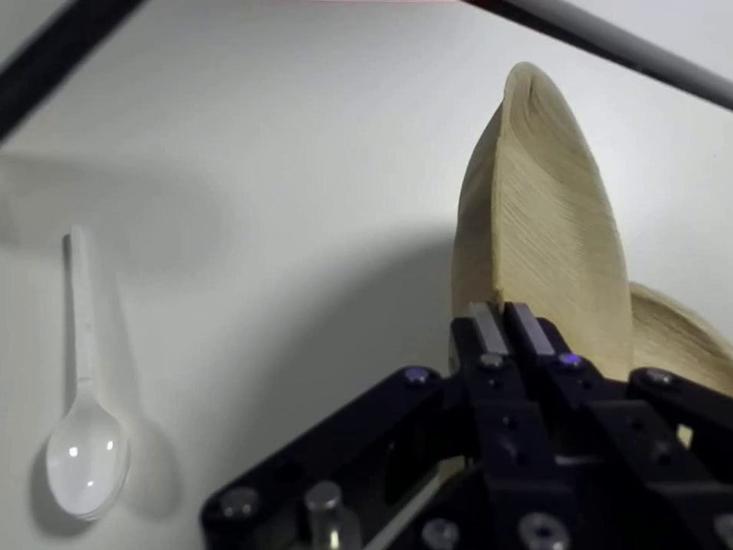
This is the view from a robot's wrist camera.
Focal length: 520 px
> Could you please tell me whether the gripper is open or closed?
The gripper looks closed, with its two fingers close together.
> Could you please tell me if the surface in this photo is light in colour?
Yes, it is.
> Please determine how far apart the white spoon at x=85, y=451 and the point at x=219, y=293 are. In cm, please. Format: JSON
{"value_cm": 11.1}
> Please report the distance between the lens and the point at x=671, y=50. In cm, please. Format: JSON
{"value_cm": 42.6}
> Determine whether the white spoon at x=85, y=451 is positioned farther from the camera than the point at x=308, y=376. Format: JSON
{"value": false}
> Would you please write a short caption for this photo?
A black robot gripper at the edge of a tan, curved dish, with a white spoon lying on a pale surface.
